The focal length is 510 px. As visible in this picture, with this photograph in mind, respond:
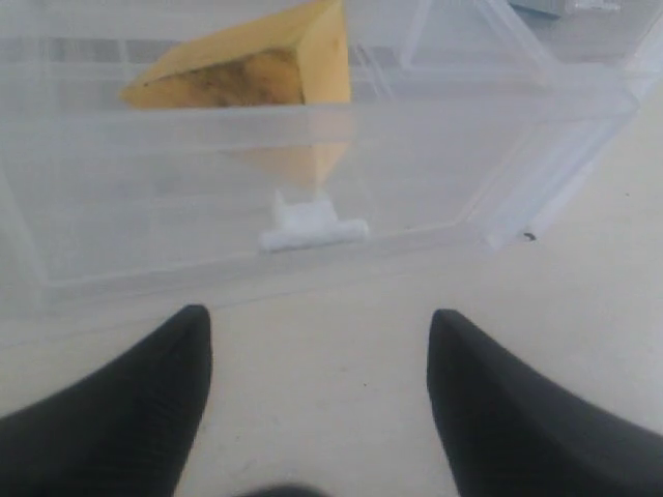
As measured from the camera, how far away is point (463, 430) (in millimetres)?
99

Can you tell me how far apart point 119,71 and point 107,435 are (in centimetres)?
18.0

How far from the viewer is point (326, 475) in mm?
241

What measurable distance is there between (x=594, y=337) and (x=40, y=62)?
13.34 inches

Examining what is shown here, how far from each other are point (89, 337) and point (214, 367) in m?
0.067

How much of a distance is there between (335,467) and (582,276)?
0.757 feet

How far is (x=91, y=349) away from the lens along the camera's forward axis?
263 mm

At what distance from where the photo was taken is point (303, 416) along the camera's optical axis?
10.17 inches

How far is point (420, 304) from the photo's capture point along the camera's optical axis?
0.322 metres

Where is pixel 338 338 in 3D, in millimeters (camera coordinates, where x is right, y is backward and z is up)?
(5, -294, -65)

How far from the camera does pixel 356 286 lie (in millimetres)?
321

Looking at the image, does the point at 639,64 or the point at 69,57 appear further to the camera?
the point at 639,64

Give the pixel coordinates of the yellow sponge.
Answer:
(258, 72)

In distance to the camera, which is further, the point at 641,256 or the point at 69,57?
the point at 641,256

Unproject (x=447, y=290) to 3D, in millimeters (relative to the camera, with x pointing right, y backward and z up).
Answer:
(77, -334, -43)

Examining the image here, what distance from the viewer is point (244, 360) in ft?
0.897

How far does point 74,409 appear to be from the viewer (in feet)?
0.228
